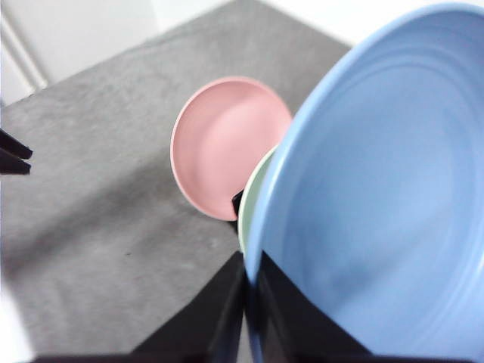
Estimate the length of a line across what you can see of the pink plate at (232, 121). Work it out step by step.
Actual size ≈ 18.9 cm
Edges: (188, 199), (256, 81)
Size in the image = √((256 - 188)² + (199 - 81)²) = 136 px
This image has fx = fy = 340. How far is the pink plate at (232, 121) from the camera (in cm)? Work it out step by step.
Depth = focal length × actual size / size in the image = 340 × 18.9 / 136 = 47.2 cm
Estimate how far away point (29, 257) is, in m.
0.51
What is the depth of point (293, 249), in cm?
13.5
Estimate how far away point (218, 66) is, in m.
0.77
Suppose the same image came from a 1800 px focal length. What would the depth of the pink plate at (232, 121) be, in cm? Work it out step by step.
Depth = focal length × actual size / size in the image = 1800 × 18.9 / 136 = 250.1 cm
